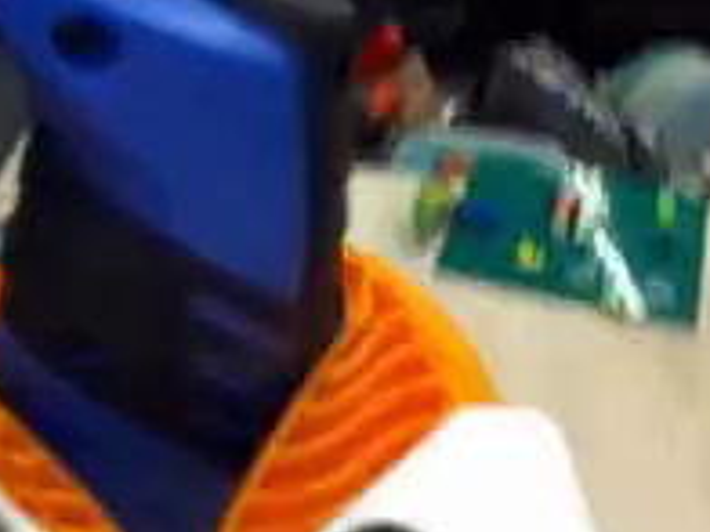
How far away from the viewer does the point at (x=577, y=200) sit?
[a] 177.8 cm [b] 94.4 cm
[b] 94.4 cm
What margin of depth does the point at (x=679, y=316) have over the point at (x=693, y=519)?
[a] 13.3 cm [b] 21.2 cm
[a] 13.3 cm
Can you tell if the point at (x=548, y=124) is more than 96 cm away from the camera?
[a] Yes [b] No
[a] Yes
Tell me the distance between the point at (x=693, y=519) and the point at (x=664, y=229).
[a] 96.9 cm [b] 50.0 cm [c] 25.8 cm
[c] 25.8 cm
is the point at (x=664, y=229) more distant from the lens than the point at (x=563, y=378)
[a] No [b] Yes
[b] Yes
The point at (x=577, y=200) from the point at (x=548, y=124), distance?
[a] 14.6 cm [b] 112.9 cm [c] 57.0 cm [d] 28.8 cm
[d] 28.8 cm
